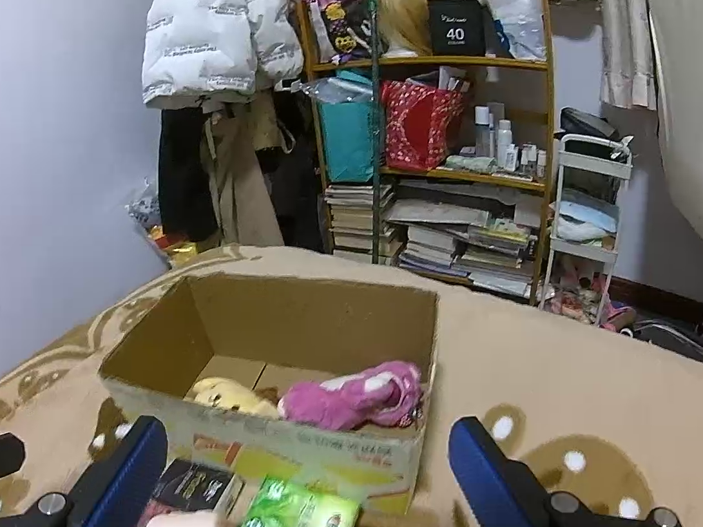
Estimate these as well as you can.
If someone claimed the green tissue pack is larger than the cardboard box @ (254, 331), would they be in error?
a: no b: yes
b: yes
Would the claim that the green tissue pack is larger than the cardboard box @ (254, 331) be incorrect for the real objects?
a: yes b: no
a: yes
